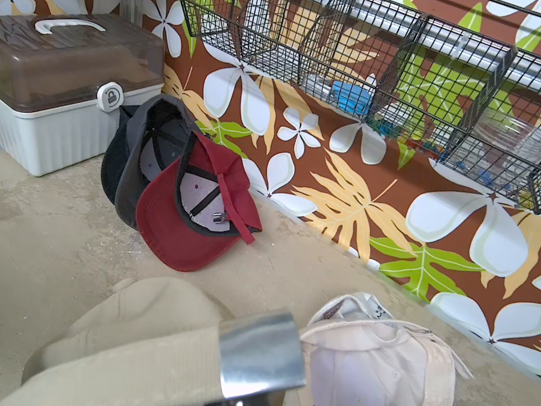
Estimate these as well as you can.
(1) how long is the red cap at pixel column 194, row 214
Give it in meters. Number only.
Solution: 0.238
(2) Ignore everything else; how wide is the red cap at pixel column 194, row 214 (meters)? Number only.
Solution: 0.169
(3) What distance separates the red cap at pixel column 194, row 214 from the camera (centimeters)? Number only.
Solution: 63.5
